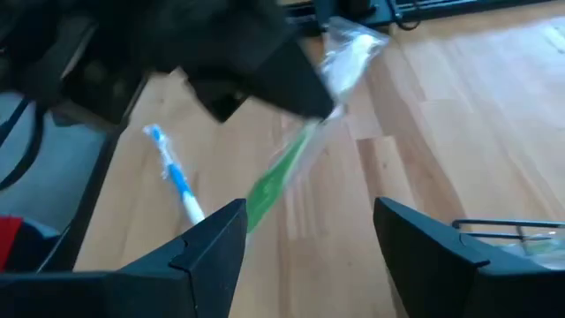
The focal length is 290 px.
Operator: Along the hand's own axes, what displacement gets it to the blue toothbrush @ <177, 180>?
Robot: Left by 5.5 in, down by 3.3 in, forward by 7.9 in.
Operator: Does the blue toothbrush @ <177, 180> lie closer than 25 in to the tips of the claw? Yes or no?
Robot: Yes.
